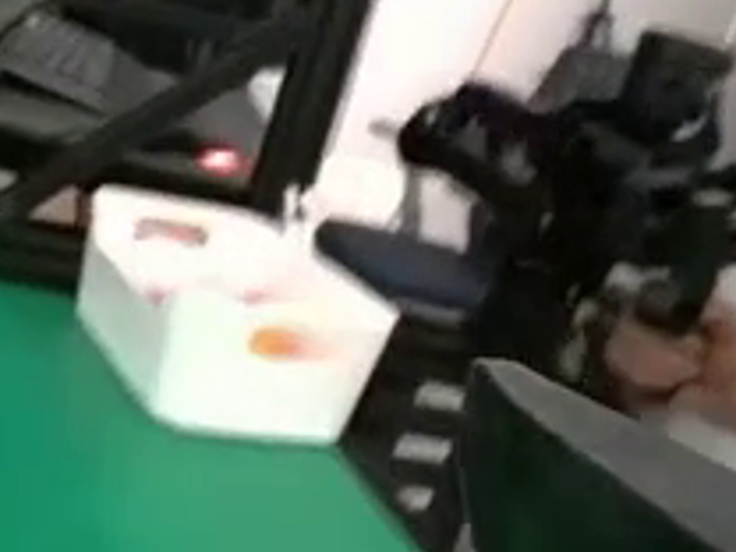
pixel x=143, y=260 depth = 0.776 m
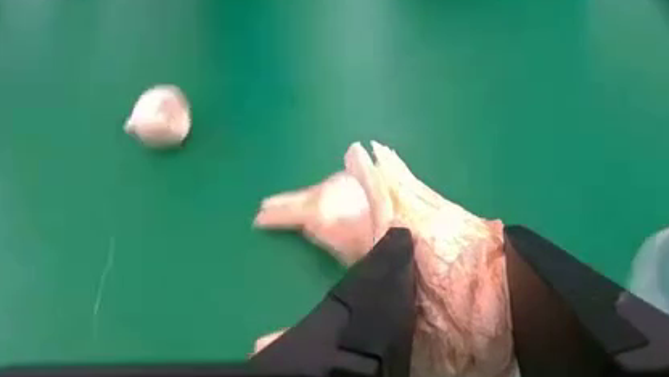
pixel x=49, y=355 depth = 0.277 m
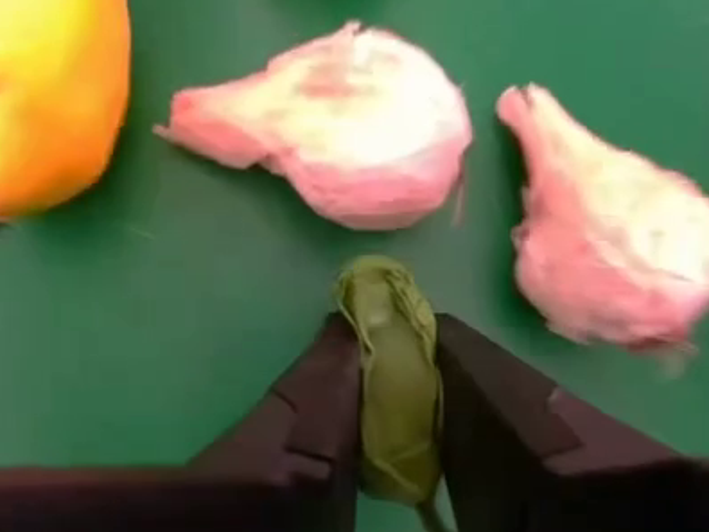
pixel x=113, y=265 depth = 0.146 m
